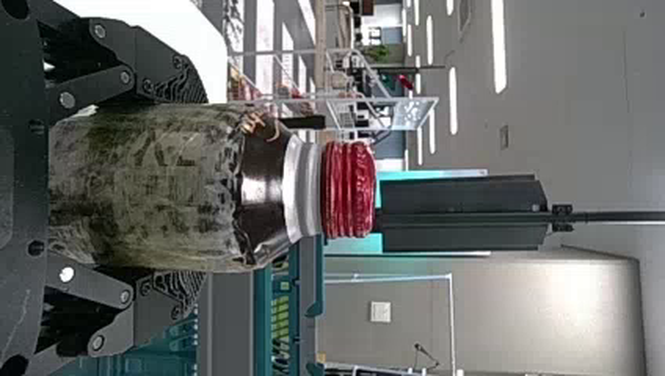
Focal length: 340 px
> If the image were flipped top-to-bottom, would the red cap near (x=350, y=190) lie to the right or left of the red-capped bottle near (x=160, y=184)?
right
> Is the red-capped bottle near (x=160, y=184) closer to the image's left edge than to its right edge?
yes
